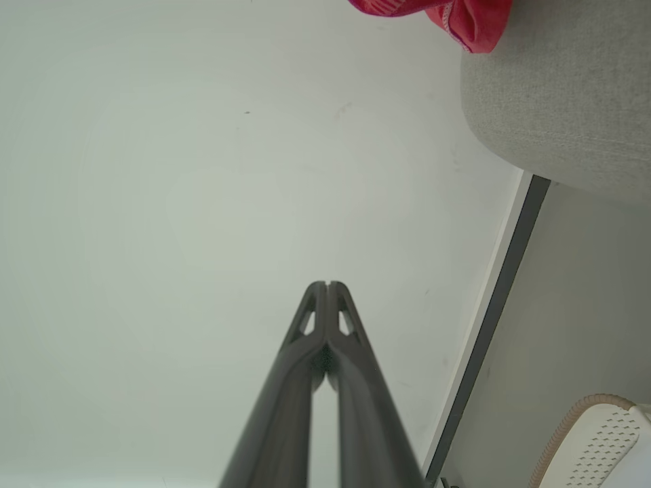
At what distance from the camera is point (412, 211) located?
66.7cm

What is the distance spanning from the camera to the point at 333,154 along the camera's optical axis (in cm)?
62.2

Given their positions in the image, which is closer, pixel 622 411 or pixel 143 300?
pixel 622 411

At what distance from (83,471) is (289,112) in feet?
3.718

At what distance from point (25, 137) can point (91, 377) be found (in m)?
0.550

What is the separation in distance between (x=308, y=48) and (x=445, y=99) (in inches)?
9.97

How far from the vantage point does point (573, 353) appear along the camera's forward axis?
1.859 ft

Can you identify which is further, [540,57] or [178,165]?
[178,165]

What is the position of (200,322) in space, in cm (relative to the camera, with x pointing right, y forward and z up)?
(-28.4, 73.3, -17.7)

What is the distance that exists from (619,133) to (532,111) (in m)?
0.079

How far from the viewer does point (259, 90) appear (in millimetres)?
580

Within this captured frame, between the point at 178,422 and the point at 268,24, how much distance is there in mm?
925

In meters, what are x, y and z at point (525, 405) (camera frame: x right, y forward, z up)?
(0.429, 0.663, -0.346)

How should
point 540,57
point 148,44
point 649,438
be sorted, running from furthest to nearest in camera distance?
1. point 148,44
2. point 649,438
3. point 540,57

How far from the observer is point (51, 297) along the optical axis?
0.694 meters

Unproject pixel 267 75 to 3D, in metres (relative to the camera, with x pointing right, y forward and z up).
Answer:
(-0.098, 0.573, 0.282)

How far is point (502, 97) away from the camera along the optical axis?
28.3cm

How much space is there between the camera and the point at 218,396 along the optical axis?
0.810 meters

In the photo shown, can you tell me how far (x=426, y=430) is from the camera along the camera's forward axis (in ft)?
2.905

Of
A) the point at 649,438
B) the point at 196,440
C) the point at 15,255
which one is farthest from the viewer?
the point at 196,440

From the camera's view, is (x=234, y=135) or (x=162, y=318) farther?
(x=162, y=318)

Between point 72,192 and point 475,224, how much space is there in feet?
2.600

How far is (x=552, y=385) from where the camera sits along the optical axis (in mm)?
602
